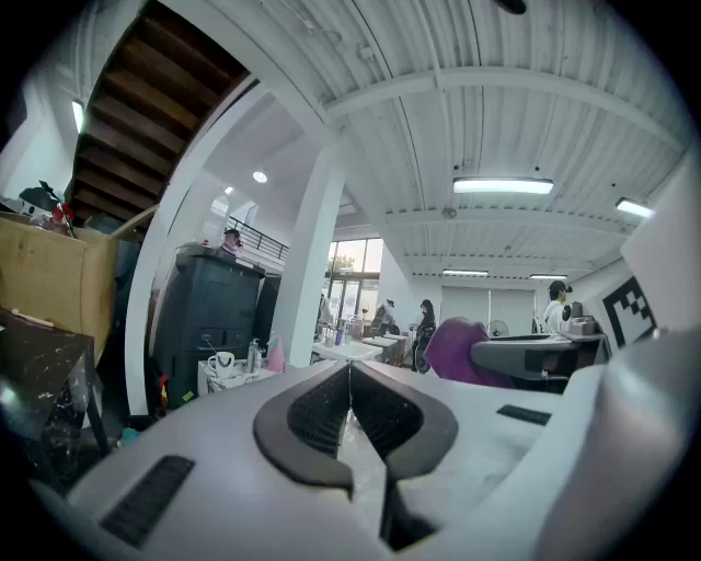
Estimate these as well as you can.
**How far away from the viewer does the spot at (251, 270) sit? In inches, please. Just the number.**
37.9

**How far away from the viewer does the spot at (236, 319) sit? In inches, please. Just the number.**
35.5

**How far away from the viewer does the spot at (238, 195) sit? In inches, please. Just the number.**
161.8

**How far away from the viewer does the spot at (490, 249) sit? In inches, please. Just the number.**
120.7

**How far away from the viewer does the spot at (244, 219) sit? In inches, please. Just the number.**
195.1

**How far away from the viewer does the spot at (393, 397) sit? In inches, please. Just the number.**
2.6

